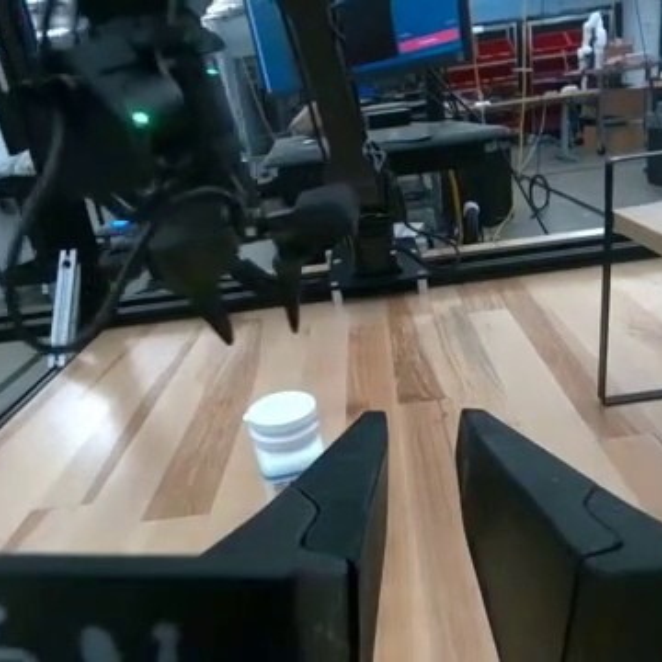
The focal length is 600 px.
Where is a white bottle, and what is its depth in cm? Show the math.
Location: (280, 416)
Endpoints: (255, 450), (318, 429)
Span in pixels = √((318 − 255)² + (450 − 429)²) = 66 px
True span ≈ 3.5 cm
Depth = focal length × true span / span in pixels = 600 × 3.5 / 66 = 31.8 cm
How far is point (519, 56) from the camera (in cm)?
359.5
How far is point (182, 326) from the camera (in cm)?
74.1
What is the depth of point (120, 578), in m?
0.035
